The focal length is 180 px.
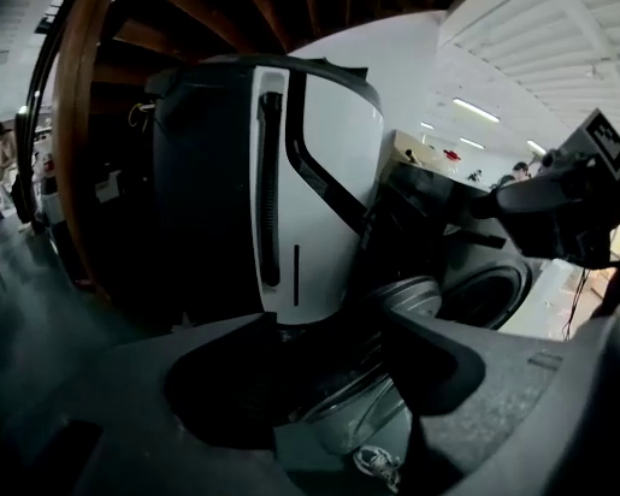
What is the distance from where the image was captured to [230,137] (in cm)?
34.7

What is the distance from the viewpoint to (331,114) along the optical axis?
0.347m

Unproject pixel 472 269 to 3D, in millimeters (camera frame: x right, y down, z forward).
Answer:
(424, 68, 375)

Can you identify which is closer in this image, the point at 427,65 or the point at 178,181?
the point at 178,181

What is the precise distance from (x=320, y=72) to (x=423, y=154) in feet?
4.302

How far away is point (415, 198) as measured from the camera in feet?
1.429

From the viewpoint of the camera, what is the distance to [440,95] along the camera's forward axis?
8.385ft

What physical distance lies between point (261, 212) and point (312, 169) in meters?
0.162

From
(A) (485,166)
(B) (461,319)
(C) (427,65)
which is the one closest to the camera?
(B) (461,319)

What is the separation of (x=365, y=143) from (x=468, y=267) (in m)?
0.431

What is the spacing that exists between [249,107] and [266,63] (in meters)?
0.109

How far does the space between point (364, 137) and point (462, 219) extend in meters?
0.312

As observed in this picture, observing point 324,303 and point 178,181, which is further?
point 324,303

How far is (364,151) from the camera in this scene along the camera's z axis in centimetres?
42.1

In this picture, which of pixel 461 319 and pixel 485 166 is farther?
pixel 485 166

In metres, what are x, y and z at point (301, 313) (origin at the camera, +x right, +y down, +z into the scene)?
(-0.033, 0.239, 0.657)

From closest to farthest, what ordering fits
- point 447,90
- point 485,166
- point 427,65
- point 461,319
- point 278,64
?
point 278,64 → point 461,319 → point 427,65 → point 447,90 → point 485,166

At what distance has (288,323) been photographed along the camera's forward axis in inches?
26.60

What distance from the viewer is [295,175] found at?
40.4cm

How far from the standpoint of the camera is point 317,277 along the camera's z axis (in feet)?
1.909

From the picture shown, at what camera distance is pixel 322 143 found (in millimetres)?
379

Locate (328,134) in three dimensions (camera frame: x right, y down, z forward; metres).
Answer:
(0.037, -0.262, 0.370)

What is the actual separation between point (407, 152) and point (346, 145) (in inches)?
25.38
